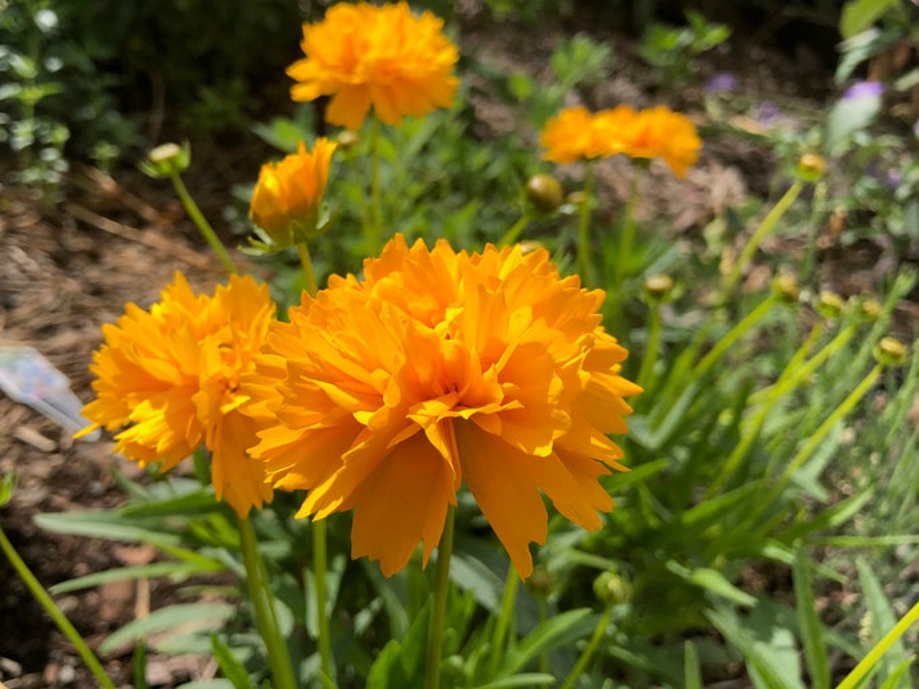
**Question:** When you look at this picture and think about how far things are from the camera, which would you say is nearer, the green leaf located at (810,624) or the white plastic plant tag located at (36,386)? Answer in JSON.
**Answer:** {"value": "green leaf"}

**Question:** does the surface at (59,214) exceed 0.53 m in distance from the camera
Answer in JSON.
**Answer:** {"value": false}

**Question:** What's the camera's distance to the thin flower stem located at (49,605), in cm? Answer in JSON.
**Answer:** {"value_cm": 20.2}

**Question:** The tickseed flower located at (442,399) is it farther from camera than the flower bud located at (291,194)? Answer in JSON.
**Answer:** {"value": false}

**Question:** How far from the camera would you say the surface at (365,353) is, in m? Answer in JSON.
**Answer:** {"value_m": 0.169}

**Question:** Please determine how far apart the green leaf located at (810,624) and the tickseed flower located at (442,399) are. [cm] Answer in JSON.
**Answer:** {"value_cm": 10.4}

